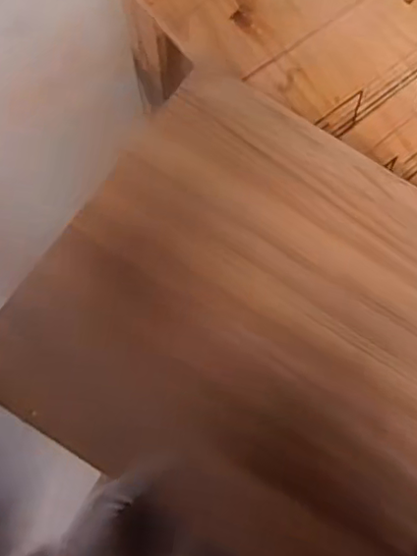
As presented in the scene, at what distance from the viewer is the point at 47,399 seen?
1.625 feet

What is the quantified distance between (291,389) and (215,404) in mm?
64

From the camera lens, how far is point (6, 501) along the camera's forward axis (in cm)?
132.8

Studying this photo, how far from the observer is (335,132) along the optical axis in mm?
633

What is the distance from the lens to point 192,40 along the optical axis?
25.41 inches

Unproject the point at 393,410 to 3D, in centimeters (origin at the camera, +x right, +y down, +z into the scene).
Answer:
(15.5, 10.9, 51.2)

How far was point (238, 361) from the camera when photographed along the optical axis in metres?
0.520

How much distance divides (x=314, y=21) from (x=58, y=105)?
1.113 meters

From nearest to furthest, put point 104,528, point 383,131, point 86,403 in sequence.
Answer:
point 104,528 → point 86,403 → point 383,131

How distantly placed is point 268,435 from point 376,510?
0.102m

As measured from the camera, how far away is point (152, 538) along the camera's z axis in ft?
1.525

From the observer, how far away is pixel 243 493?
50.2cm

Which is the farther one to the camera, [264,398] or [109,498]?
[264,398]

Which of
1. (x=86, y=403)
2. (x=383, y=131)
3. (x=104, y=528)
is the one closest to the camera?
(x=104, y=528)

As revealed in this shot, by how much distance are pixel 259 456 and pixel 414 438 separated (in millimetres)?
128

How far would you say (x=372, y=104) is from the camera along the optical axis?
0.642m

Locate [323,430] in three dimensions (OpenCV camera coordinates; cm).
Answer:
(9.5, 12.5, 51.3)

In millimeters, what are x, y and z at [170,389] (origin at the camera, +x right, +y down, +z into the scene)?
(-29, 89, 512)

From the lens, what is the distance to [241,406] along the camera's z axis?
1.692ft

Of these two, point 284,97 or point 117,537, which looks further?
point 284,97

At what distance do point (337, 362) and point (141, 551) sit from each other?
205 mm

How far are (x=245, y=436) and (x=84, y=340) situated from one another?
0.495 ft
